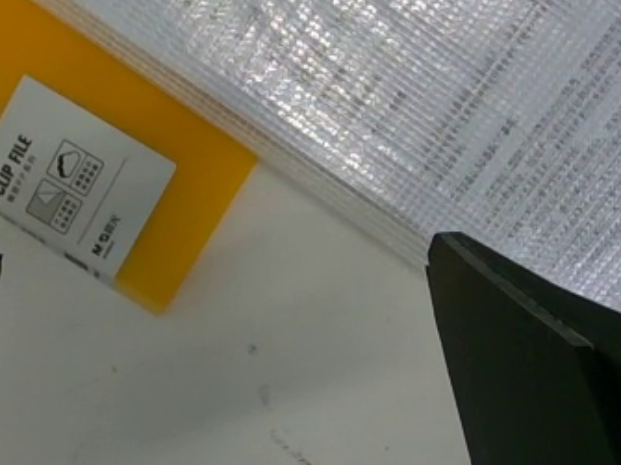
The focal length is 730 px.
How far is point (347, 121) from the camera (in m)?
0.272
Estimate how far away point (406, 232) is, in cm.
27.7
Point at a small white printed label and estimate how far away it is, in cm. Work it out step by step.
Location: (82, 186)
Endpoints: (34, 234), (102, 121)
Span in the image = sqrt((102 - 34)^2 + (234 - 121)^2) = 132 px
Physical span: about 5.4 cm
Distance from the camera = focal length * physical span / span in the image = 730 * 5.4 / 132 = 29.9 cm
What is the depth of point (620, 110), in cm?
25.7
